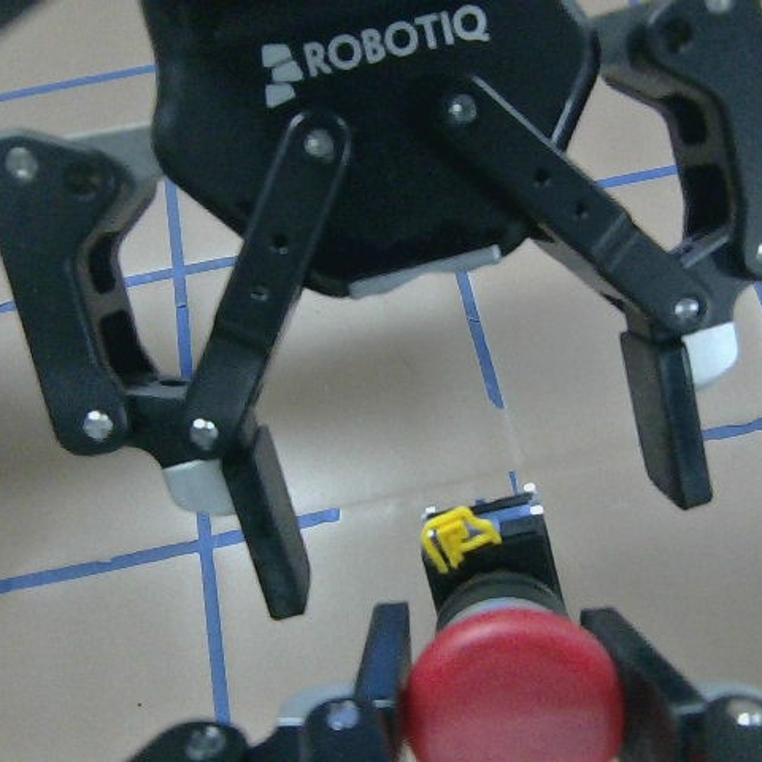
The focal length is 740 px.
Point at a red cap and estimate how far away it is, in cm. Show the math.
Position in the image: (513, 686)
Endpoints: (407, 685), (619, 685)
Apparent size = 619 - 407 = 212 px
Physical size ≈ 3.7 cm
Distance = focal length · physical size / apparent size = 740 · 3.7 / 212 = 12.9 cm
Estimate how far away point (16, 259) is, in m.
0.137
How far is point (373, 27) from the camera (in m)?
0.131
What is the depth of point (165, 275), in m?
0.642
